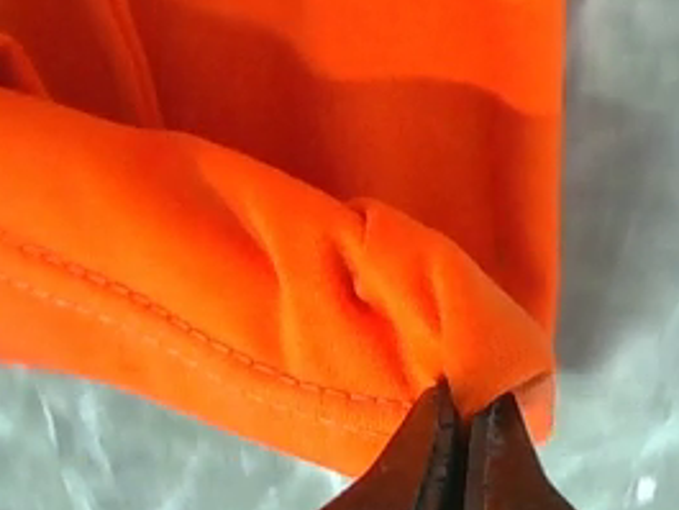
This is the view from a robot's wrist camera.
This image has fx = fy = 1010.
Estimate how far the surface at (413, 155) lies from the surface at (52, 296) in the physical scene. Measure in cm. 6.9
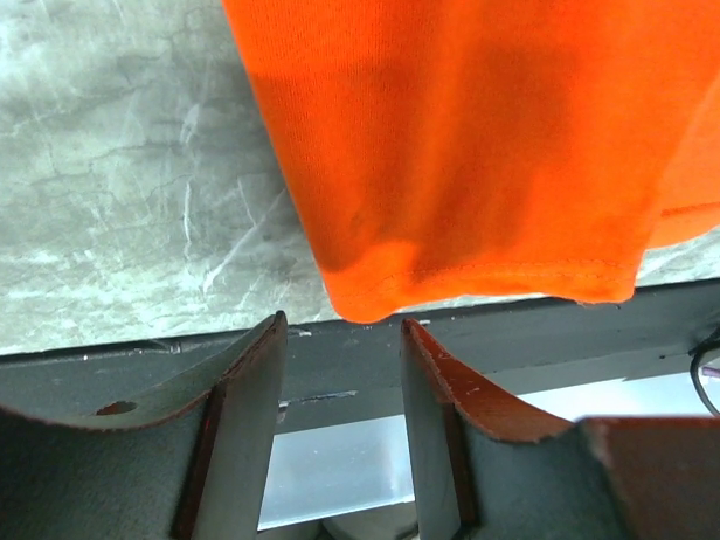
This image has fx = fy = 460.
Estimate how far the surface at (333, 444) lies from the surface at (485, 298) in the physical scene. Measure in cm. 18.6
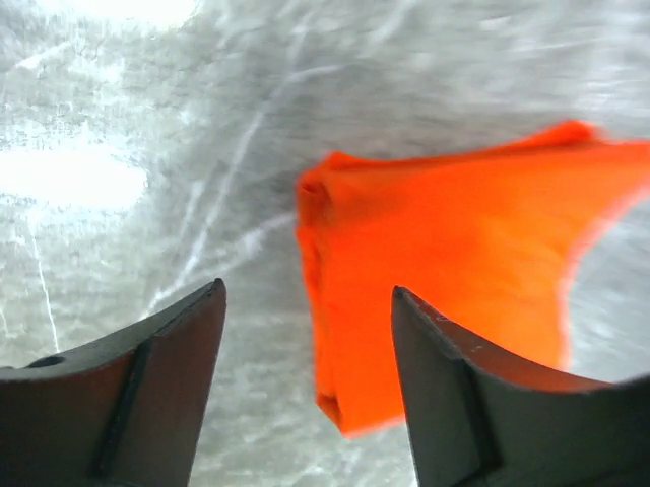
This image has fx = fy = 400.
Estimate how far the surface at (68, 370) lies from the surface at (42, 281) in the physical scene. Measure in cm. 18.2
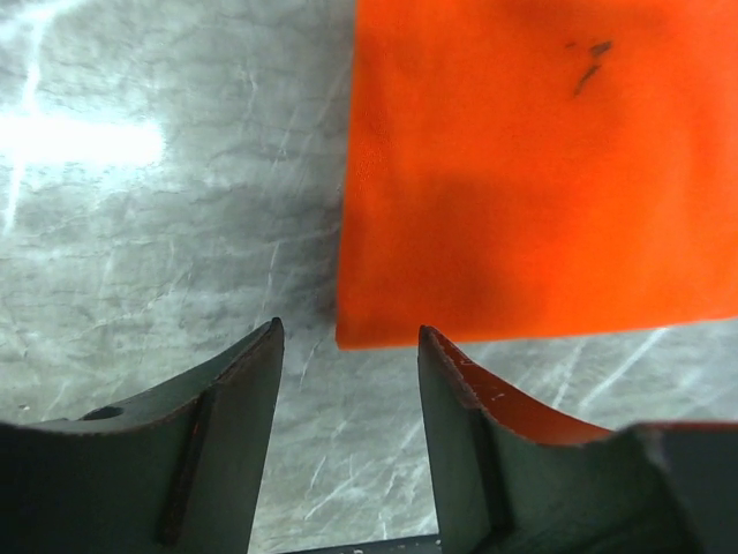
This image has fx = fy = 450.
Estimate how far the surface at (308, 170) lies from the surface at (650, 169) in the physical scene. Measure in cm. 12.1
